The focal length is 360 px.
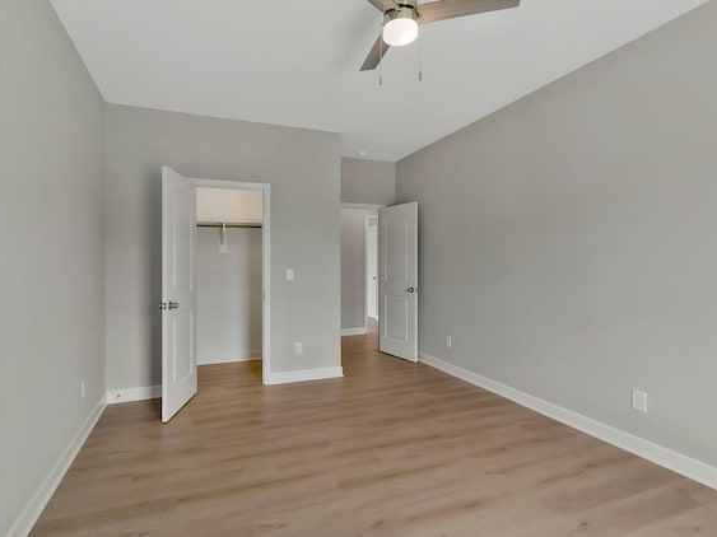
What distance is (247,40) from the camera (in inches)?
93.6

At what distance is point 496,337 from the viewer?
360 centimetres

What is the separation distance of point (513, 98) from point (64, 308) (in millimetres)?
3848

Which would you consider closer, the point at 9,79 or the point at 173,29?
the point at 9,79

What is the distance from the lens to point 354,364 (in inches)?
182

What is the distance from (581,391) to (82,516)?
10.8ft

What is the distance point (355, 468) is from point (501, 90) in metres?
3.18

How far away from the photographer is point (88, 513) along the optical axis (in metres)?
1.82

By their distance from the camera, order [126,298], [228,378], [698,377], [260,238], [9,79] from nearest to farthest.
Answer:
[9,79] < [698,377] < [126,298] < [228,378] < [260,238]

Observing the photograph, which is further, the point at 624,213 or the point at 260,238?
the point at 260,238

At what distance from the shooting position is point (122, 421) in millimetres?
2882

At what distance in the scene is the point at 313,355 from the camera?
4020 millimetres

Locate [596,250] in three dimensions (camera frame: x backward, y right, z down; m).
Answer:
(-2.70, 1.76, -0.14)

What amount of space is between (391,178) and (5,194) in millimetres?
4387

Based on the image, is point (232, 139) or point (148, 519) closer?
point (148, 519)

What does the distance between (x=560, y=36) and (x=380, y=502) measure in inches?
121

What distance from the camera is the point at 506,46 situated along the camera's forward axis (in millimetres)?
2505

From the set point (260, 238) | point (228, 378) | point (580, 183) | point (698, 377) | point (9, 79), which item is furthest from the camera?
point (260, 238)

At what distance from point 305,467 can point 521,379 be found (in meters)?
2.11

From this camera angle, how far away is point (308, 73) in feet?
9.20

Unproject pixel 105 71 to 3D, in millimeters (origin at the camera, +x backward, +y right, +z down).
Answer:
(-2747, -1943, -1507)

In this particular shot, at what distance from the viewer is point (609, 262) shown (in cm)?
262

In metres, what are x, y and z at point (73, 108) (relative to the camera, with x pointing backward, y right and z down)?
(-2.42, -1.93, -1.08)
